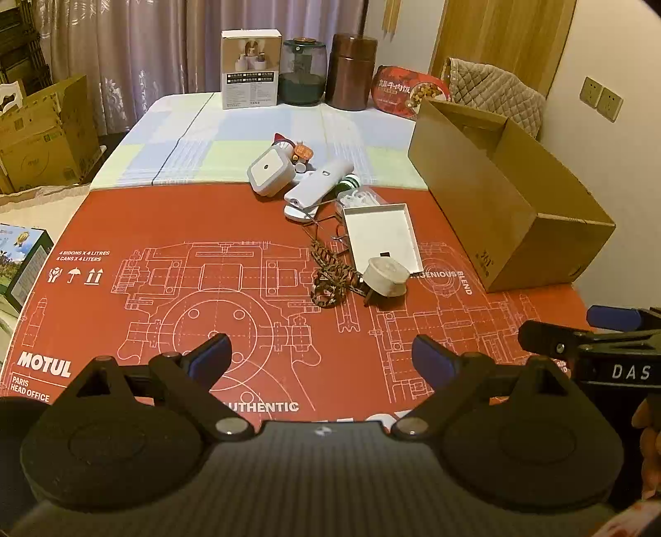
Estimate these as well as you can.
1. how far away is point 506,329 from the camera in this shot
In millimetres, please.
323 millimetres
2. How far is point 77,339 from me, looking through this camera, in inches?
9.8 inches
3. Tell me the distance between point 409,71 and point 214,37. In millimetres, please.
1099 millimetres
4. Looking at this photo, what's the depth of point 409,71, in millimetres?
653 millimetres
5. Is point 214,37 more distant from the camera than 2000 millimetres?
No
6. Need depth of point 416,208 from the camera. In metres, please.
0.461 metres
